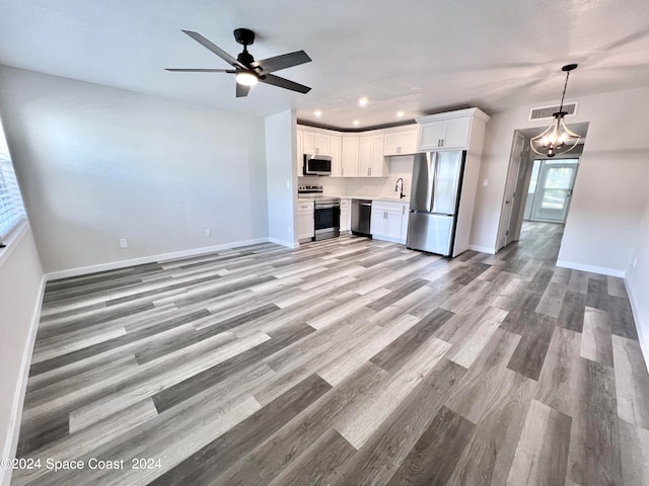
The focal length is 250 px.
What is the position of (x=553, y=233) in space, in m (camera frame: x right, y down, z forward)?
(6.11, -0.26, 6.75)

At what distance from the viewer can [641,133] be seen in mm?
3367

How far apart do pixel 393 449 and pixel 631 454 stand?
4.01ft

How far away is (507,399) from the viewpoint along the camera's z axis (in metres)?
1.64

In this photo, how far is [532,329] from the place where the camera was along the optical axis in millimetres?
2387

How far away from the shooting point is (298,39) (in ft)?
7.41

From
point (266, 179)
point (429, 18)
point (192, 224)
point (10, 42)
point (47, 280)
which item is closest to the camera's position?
point (429, 18)

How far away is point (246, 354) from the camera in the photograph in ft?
6.59

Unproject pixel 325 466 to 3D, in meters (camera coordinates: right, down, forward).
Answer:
(0.00, 1.10, 1.24)

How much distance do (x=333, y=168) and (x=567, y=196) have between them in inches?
313

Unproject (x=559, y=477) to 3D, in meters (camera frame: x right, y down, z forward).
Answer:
(1.12, 1.12, 1.20)

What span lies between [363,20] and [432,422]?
9.35ft

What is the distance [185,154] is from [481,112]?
196 inches

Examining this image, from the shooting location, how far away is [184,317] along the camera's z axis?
253 centimetres

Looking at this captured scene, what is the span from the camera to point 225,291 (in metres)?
3.13

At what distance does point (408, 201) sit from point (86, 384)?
17.2 ft

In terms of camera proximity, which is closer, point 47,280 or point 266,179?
point 47,280

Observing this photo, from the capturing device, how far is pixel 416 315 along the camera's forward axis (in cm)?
259

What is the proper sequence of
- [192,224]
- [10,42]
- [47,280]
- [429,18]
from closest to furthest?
[429,18] → [10,42] → [47,280] → [192,224]

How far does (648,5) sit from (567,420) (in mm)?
2790

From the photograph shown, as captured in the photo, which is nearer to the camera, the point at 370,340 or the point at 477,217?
the point at 370,340

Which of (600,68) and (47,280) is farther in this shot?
(47,280)

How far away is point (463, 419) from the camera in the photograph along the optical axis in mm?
1493
